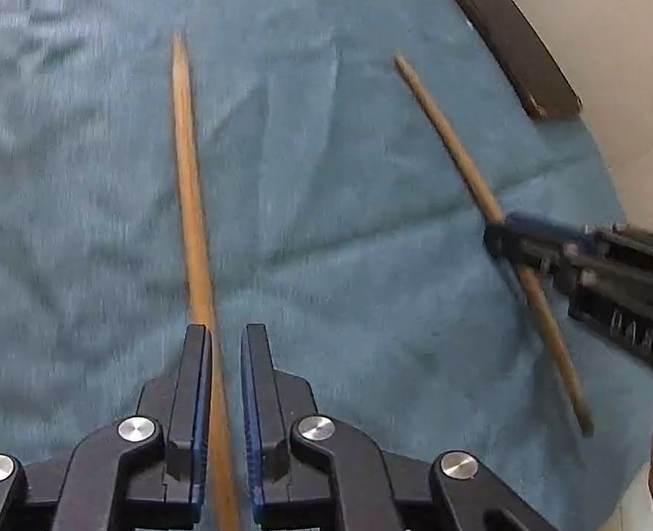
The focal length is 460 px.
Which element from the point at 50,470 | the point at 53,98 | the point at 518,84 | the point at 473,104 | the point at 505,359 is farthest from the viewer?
the point at 518,84

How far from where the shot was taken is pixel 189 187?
0.167m

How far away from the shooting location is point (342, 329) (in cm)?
17.9

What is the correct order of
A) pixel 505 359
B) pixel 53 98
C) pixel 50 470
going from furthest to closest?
pixel 505 359 → pixel 53 98 → pixel 50 470

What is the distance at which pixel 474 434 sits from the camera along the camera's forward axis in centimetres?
19.1

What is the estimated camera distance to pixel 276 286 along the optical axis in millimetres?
173

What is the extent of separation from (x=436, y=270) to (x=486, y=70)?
177 millimetres

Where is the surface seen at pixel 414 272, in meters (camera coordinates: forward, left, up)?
(0.204, -0.040, -0.003)

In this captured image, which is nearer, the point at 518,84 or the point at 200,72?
the point at 200,72

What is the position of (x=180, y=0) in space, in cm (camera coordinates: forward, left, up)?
(19.9, 7.0, 13.7)

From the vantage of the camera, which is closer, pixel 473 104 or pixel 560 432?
pixel 560 432

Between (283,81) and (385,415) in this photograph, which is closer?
(385,415)

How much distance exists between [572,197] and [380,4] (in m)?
0.185

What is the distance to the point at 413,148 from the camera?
0.231 meters

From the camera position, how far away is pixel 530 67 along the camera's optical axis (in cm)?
31.5

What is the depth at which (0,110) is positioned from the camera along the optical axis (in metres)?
0.141

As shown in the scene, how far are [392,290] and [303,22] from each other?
6.06 inches

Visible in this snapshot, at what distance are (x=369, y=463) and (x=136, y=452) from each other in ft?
0.122

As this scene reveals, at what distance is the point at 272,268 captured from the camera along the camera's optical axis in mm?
174

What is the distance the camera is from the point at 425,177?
0.228m

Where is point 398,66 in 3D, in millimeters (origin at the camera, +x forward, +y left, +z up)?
(251, -46, 114)

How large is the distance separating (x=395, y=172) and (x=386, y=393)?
0.343ft
